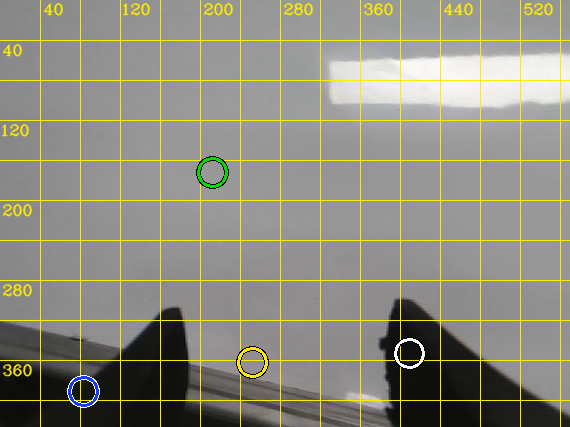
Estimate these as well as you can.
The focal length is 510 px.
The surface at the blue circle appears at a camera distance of 81 mm.
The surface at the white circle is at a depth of 99 mm.
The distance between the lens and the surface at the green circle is 292 mm.
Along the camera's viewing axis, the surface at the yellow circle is 272 mm out.
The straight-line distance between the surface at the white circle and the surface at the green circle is 210 mm.
